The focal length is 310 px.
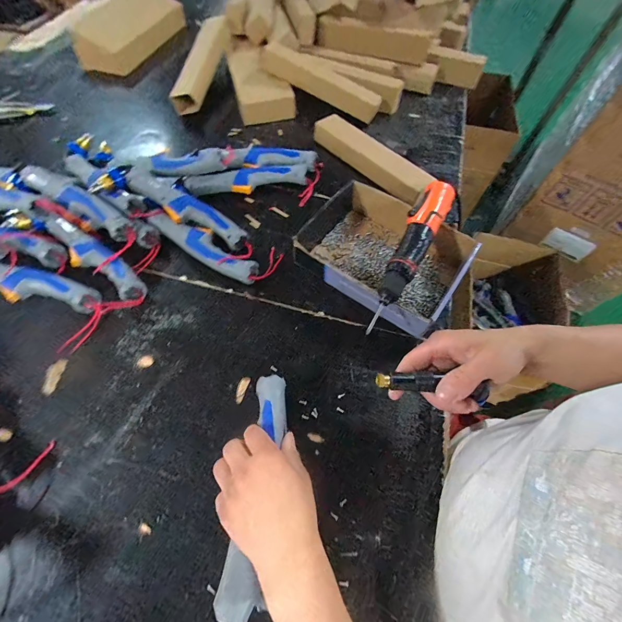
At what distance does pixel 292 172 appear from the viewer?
59.8 centimetres

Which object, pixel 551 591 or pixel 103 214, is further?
pixel 103 214

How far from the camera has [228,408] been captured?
421mm

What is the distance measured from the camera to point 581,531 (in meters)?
0.214

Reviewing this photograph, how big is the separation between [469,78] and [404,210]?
22.78 inches

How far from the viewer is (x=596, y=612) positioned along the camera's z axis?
186 millimetres

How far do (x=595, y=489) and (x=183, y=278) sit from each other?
54.2 cm

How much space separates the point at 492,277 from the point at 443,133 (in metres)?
0.714

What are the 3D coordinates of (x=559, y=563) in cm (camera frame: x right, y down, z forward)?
(17.2, 17.4, 21.5)

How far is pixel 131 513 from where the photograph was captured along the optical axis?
367 mm

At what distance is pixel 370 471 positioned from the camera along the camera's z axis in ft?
1.275

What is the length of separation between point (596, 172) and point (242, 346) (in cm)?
122.3

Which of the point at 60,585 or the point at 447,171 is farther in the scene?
the point at 447,171

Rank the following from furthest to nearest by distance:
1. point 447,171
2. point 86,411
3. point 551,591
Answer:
point 447,171 → point 86,411 → point 551,591

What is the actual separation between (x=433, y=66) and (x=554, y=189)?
61.5cm

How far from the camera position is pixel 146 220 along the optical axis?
539mm

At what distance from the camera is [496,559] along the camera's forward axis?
264 mm

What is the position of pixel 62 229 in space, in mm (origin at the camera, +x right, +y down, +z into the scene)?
(-420, -137, 527)

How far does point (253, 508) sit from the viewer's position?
10.83 inches

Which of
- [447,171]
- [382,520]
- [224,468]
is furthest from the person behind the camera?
[447,171]

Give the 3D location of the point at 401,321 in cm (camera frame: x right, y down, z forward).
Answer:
(13.5, 1.6, 46.6)

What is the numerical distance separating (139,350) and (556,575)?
50.2 cm
